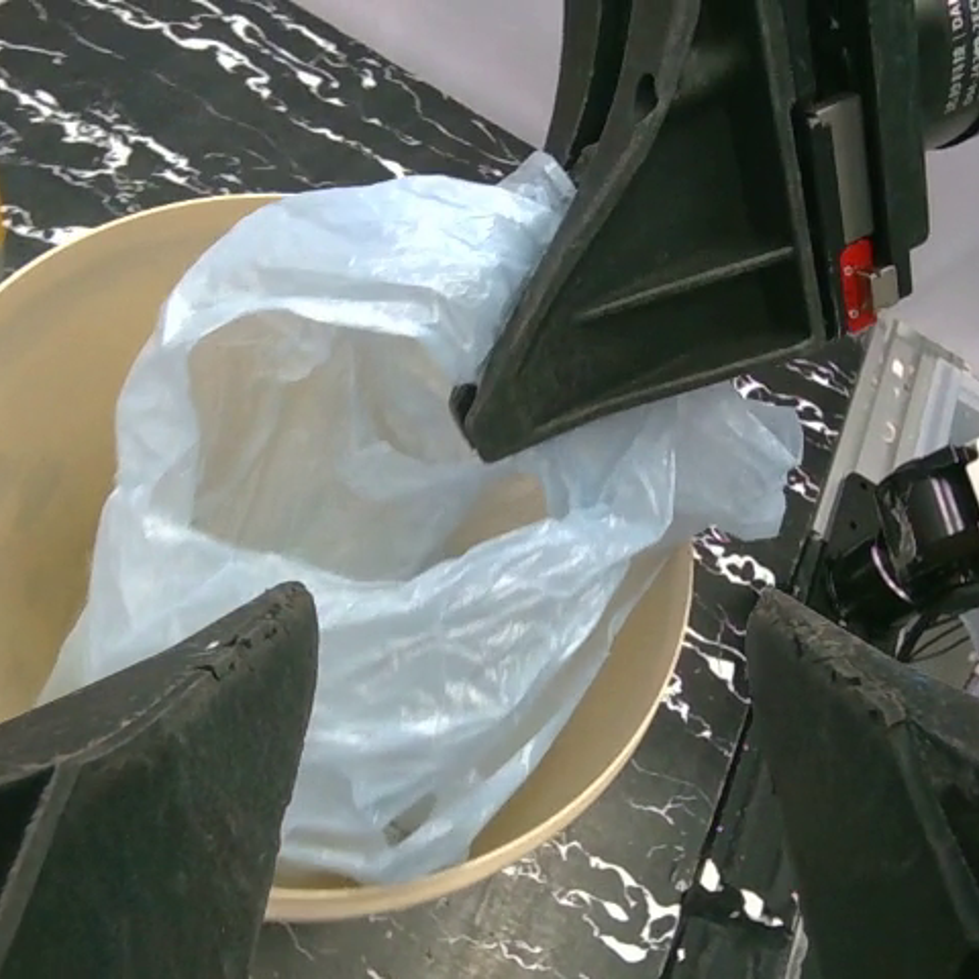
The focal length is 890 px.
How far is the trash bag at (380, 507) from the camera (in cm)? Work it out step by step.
Actual span: about 13.4 cm
Edge pixels: (165, 303), (581, 698)
Span in the image = sqrt((581 - 165)^2 + (698 - 303)^2) = 574 px
Depth = focal length * actual span / span in the image = 890 * 13.4 / 574 = 20.8 cm
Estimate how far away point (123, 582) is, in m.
0.189
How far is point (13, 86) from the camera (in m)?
0.605
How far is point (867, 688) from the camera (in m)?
0.097
